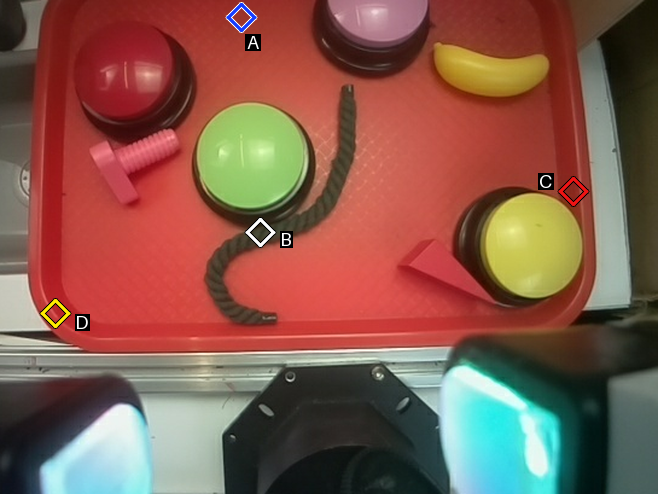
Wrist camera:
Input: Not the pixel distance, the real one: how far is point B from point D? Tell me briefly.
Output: Straight line: 6.2 inches.
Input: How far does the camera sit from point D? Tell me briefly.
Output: 10.4 inches.
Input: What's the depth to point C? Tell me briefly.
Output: Maybe 11.9 inches.
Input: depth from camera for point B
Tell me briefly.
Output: Its depth is about 11.2 inches.
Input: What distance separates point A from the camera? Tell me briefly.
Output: Its depth is about 11.8 inches.
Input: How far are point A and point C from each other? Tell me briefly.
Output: About 11.2 inches.
